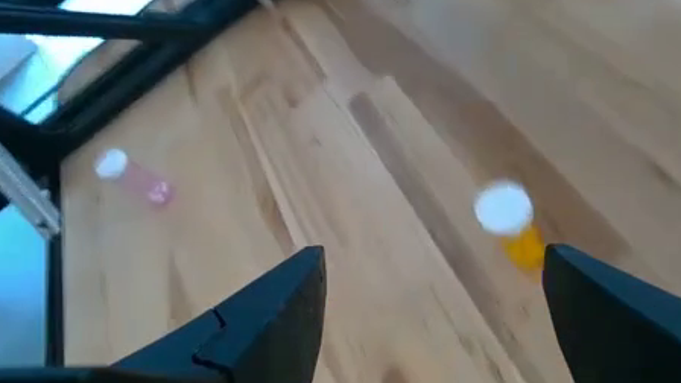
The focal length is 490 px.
Input: What's the camera depth reading for the point at (x=318, y=224)? A rough figure will do. Reply in plain English.
Output: The distance from the camera to the point at (x=318, y=224) is 37 cm.
Input: Could you estimate how far the point at (x=333, y=67) is from the camera? A rough figure will do. Reply in plain English.
Output: Along the camera's viewing axis, the point at (x=333, y=67) is 44 cm out.
Input: Estimate depth: the point at (x=435, y=288). A rough figure will do. Reply in plain English.
Output: The depth at the point at (x=435, y=288) is 30 cm.
Input: Is the point at (x=248, y=142) nearer to the camera than the point at (x=392, y=289), or the other way round? Reply in plain English.
Output: Measured from the camera, the closer of the point at (x=392, y=289) and the point at (x=248, y=142) is the point at (x=392, y=289).
Input: which is deeper the point at (x=140, y=61) or the point at (x=637, y=72)
Reply in plain English.
Output: In this photo, of the point at (x=140, y=61) and the point at (x=637, y=72), the more distant one is the point at (x=140, y=61).
Input: Could you tell me how far apart the point at (x=435, y=288) and the point at (x=140, y=61) really are? A rough figure will do. Reply in plain English.
Output: The segment joining the point at (x=435, y=288) and the point at (x=140, y=61) has a length of 45 cm.
